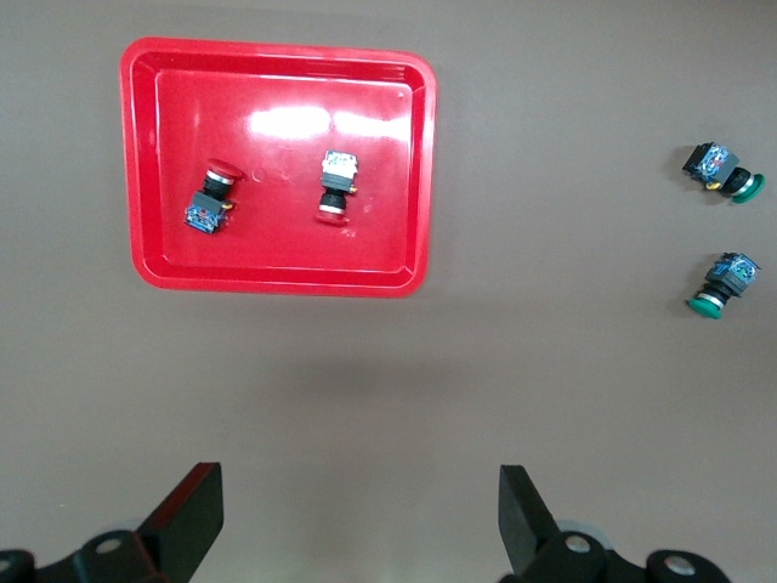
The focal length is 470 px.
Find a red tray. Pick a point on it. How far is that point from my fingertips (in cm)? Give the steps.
Where the fingertips would meet: pixel (362, 474), depth: about 16.4 cm
Red tray: pixel (262, 108), depth: about 52.3 cm
Ahead = object depth - fingertip depth = 52.3 - 16.4 = 35.9 cm
Right of the fingertips: about -13.4 cm
Down from the fingertips: about -27.2 cm
Straight-line distance = sqrt(ahead^2 + right^2 + down^2) = sqrt(35.9^2 + (-13.4)^2 + (-27.2)^2) = 47.0 cm
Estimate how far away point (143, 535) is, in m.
0.113
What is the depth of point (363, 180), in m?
0.543
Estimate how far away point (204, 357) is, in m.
0.580
